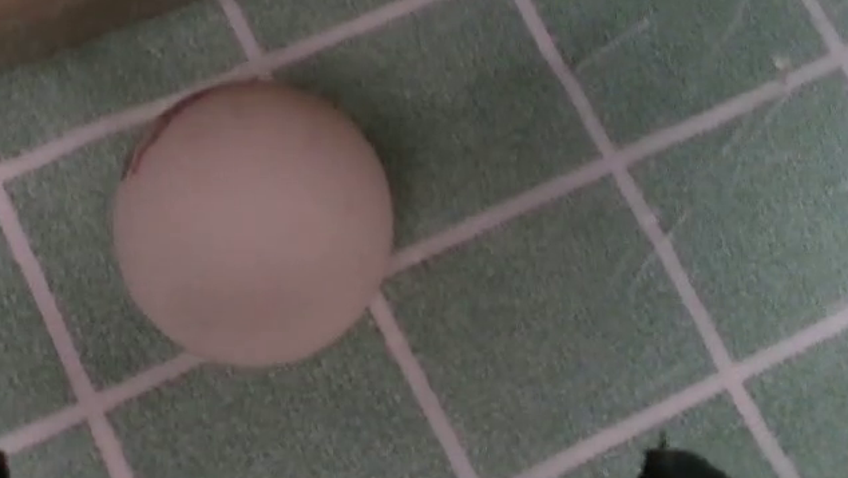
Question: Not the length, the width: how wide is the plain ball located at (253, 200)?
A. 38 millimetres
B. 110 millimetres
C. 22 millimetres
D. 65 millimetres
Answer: A.

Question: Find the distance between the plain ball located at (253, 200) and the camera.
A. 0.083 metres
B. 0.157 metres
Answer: B.

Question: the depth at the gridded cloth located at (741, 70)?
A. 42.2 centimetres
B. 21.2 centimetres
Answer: B.

